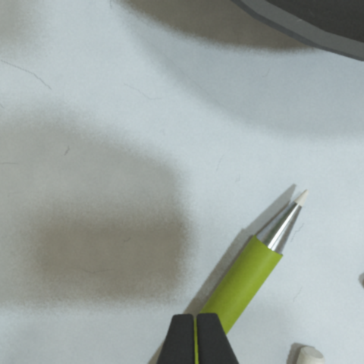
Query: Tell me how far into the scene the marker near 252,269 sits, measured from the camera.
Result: Estimated at 13.7 cm.
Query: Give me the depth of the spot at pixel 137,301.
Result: About 15.3 cm.
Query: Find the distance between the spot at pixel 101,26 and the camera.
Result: Depth: 13.9 cm.
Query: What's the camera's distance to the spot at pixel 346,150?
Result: I'd estimate 14.4 cm.
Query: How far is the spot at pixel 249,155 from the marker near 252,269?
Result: Around 4.4 cm, point to point.
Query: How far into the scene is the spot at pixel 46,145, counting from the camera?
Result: About 14.5 cm from the camera.
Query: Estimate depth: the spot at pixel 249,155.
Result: About 14.4 cm.
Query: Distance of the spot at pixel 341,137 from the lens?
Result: The spot at pixel 341,137 sits about 14.3 cm away.
